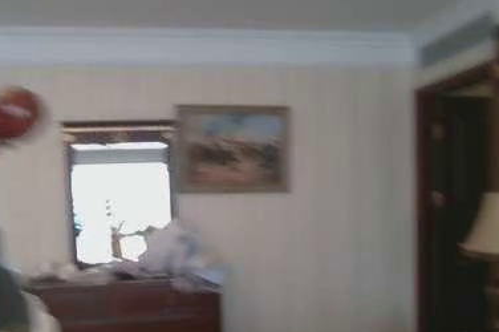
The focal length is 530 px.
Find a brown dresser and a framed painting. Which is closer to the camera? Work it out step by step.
Brown dresser: at (158, 330), depth ≈ 317.4 cm
Framed painting: at (232, 148), depth ≈ 366.3 cm
Compare the depths: 317.4 < 366.3
Answer: brown dresser
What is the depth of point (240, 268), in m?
3.736
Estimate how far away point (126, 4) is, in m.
3.041
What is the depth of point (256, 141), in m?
3.687
